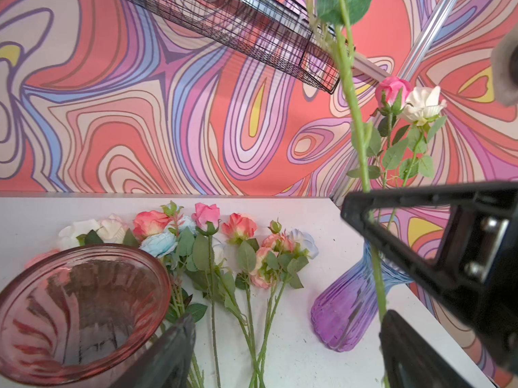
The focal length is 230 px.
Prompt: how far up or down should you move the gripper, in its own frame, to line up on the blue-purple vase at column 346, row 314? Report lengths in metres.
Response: down: 0.267

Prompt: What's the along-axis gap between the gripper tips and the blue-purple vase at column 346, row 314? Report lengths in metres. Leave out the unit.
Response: 0.211

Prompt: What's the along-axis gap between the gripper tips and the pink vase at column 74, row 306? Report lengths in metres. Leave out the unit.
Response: 0.072

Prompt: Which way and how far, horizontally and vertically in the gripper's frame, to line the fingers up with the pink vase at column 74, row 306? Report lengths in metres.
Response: left: 0.175; down: 0.073

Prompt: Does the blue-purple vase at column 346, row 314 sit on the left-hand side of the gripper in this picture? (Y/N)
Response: N

